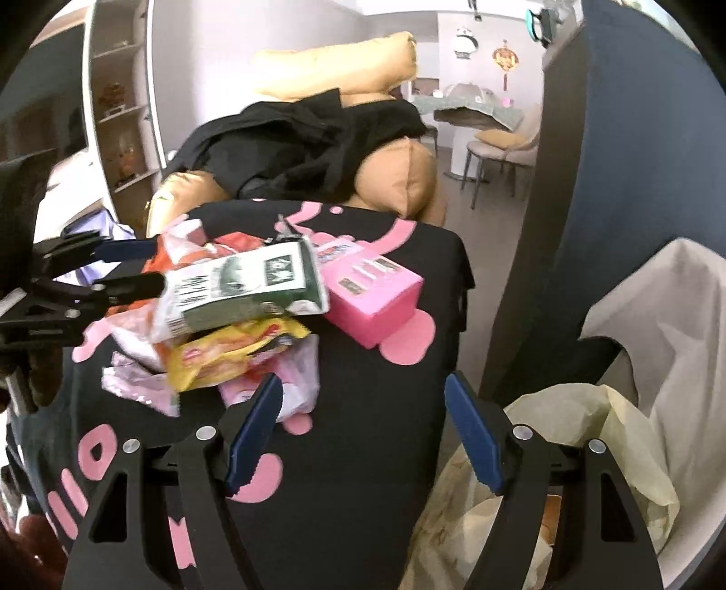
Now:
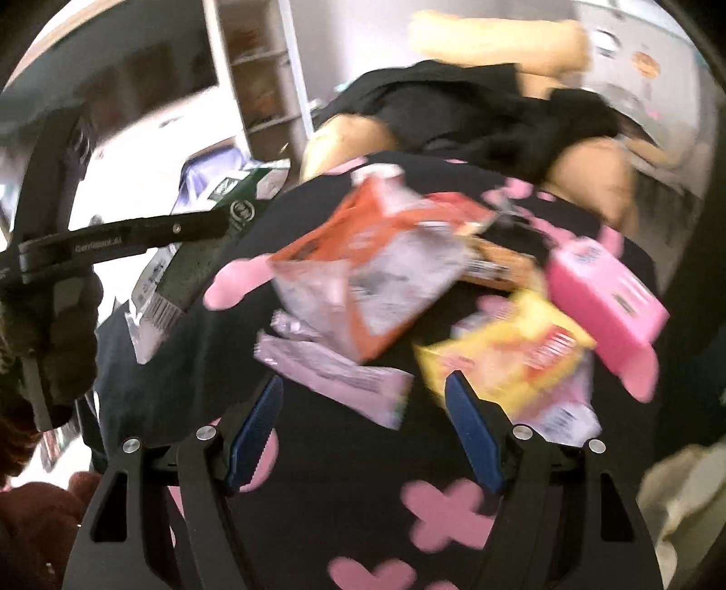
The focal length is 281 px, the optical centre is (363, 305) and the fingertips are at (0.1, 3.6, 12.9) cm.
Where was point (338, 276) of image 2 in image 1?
[143, 317]
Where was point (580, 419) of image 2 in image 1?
[288, 396]
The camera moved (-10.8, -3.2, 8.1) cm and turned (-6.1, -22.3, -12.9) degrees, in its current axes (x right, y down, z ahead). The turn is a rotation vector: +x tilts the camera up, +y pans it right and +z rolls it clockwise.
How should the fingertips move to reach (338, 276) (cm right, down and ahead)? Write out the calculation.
In image 1: (143, 317)
Lens distortion: too large to triangulate
Depth by eye ≈ 18.8 cm
Right of the camera = (x - centre x) * depth / focal length = (338 - 363) * 18.8 / 281 = -1.7 cm
Down from the camera = (y - centre y) * depth / focal length = (276 - 305) * 18.8 / 281 = -1.9 cm
From the fingertips = (right, down, depth) - fingertips = (-1.7, -1.9, 18.8) - (0.1, 3.6, 12.9) = (-1.8, -5.5, 5.9) cm
If I closed now, would that point be between the fingertips? no
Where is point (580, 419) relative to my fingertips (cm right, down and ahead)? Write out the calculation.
In image 1: (288, 396)
Lens distortion: too large to triangulate
Depth by eye ≈ 12.3 cm
Right of the camera ≈ 13.2 cm
Down from the camera ≈ 6.9 cm
From the fingertips = (right, down, depth) - fingertips = (13.2, 6.9, 12.3) - (0.1, 3.6, 12.9) = (13.1, 3.3, -0.6) cm
If I closed now, would that point be between the fingertips? no
